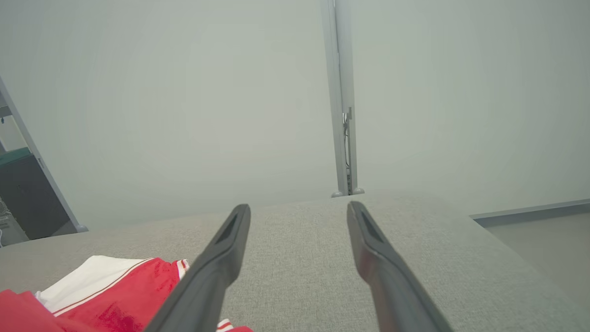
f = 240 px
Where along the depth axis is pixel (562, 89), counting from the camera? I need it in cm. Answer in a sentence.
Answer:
The depth is 70.6 centimeters.
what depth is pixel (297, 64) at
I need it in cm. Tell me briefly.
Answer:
69.5 centimeters, roughly.
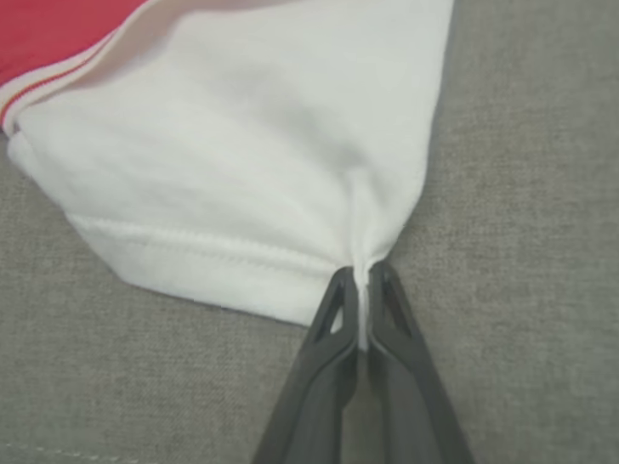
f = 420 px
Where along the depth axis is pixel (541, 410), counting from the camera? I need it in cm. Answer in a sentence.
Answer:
The depth is 7.6 centimeters.
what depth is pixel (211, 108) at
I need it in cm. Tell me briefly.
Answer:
12.4 centimeters, roughly.
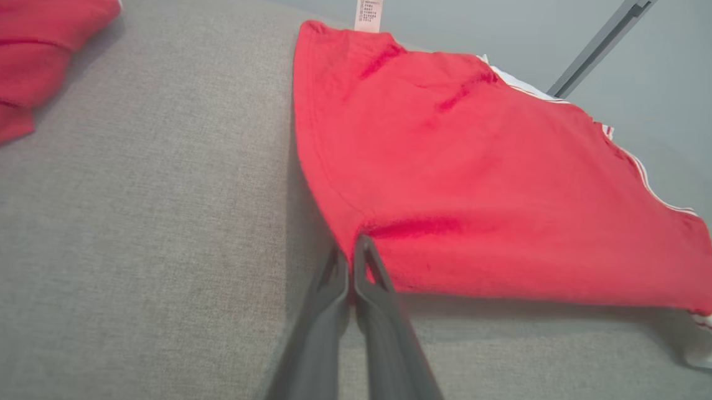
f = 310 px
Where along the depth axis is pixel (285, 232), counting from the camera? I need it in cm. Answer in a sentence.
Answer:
The depth is 18.1 centimeters.
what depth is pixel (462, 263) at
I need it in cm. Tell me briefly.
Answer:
16.8 centimeters, roughly.
